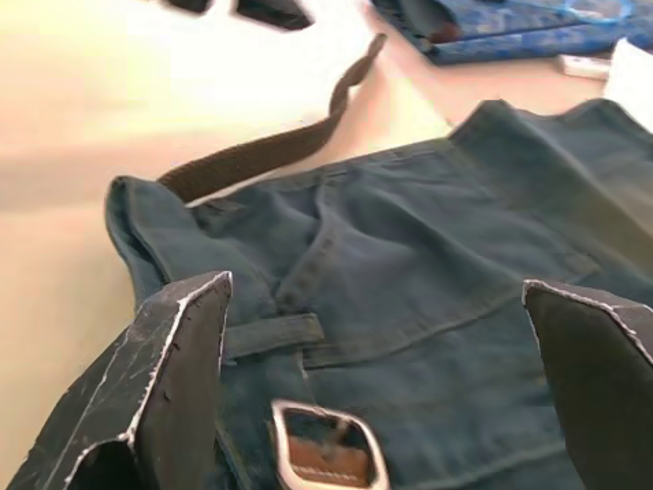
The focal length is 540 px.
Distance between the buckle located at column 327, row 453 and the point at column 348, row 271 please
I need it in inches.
about 4.4 inches
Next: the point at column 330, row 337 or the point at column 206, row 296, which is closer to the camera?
the point at column 206, row 296
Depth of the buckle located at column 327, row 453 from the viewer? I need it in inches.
about 7.6 inches
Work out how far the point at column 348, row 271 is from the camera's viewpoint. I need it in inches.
about 11.3 inches
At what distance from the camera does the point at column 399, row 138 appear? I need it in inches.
about 16.5 inches
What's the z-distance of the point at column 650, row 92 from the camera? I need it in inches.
about 21.2 inches
